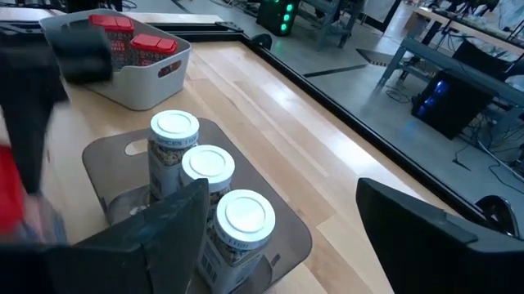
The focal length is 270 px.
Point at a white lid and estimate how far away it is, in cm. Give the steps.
Position in the image: (244, 216)
Edge pixels: (216, 213), (274, 226)
Size in the image = sqrt((274 - 216)**2 + (226 - 213)**2) = 59 px
Actual size ~ 4.3 cm
Depth = focal length * actual size / size in the image = 270 * 4.3 / 59 = 19.7 cm
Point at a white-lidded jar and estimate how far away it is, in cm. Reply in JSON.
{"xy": [175, 125], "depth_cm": 25.2}
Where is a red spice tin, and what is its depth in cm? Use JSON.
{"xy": [117, 24], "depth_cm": 44.0}
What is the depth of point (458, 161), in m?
2.12
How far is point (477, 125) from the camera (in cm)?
258.8
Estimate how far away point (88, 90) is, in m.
0.43
